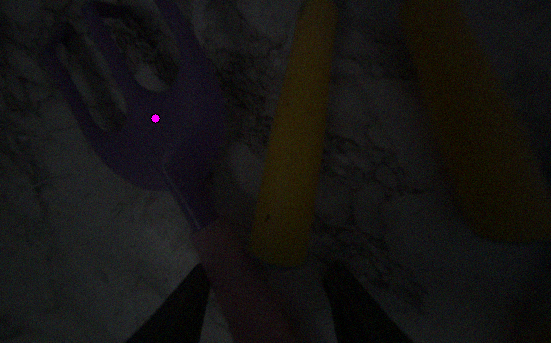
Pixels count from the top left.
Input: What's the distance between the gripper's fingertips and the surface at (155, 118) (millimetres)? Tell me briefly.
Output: Something like 86 millimeters.
